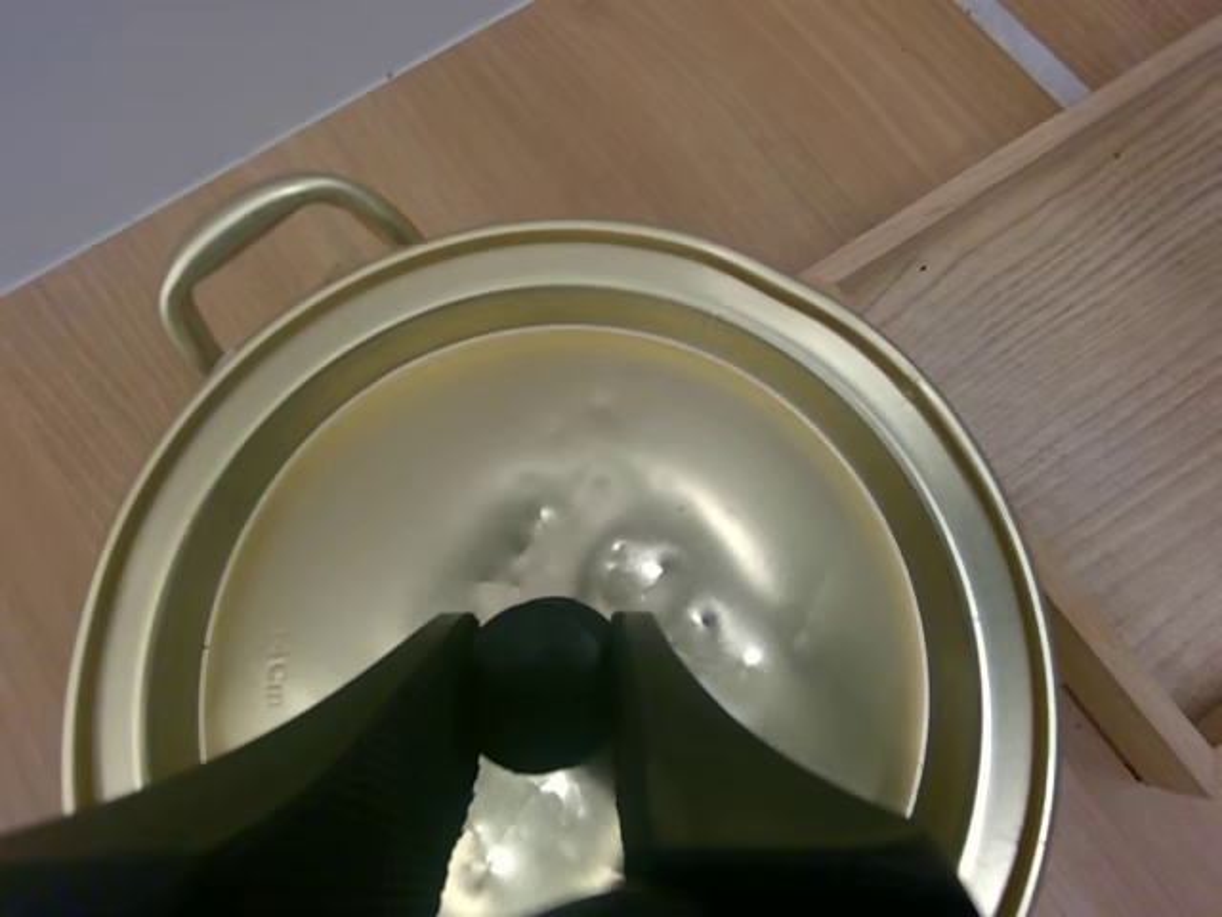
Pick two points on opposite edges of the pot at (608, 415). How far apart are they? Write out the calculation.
Real span ≈ 17.1 cm
Opposite edges: (137, 486), (1036, 587)
Span in pixels = √((1036 - 137)² + (587 - 486)²) = 905 px
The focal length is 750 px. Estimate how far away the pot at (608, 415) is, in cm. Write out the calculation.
Depth = focal length × real span / span in pixels = 750 × 17.1 / 905 = 14.2 cm
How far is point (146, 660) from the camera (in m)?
0.136
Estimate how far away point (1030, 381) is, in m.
0.213
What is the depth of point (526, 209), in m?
0.243
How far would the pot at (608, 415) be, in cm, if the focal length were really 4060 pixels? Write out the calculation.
Depth = focal length × real span / span in pixels = 4060 × 17.1 / 905 = 76.7 cm
